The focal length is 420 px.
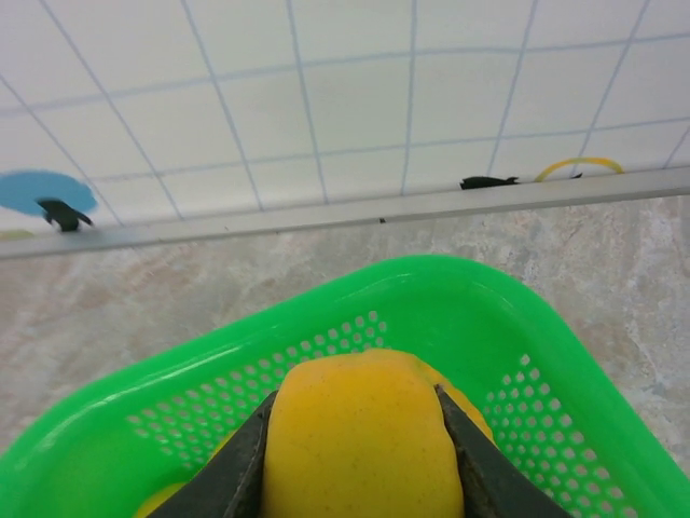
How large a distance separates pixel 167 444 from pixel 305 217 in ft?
0.701

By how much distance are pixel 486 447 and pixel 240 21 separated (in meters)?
0.271

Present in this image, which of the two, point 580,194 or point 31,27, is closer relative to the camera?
point 31,27

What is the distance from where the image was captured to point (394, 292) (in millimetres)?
206

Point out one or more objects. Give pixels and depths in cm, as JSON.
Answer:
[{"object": "yellow fruit", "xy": [356, 442], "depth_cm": 7.1}]

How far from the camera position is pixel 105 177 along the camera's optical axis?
35.6cm

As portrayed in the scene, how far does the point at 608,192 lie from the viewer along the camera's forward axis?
1.152 ft

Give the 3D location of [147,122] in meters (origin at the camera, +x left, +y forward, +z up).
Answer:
(0.150, 0.312, 0.102)

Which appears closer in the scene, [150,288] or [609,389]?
[609,389]

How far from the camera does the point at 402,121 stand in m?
0.320

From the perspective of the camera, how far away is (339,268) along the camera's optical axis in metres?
0.326

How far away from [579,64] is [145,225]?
37.7 cm

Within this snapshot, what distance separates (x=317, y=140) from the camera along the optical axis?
1.090ft

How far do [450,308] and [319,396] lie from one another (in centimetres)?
14.8

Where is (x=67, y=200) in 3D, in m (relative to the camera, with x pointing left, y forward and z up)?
(0.255, 0.377, 0.054)

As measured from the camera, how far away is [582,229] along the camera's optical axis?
32.0cm

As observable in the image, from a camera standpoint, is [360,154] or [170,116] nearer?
[170,116]

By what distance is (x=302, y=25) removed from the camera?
0.257 meters
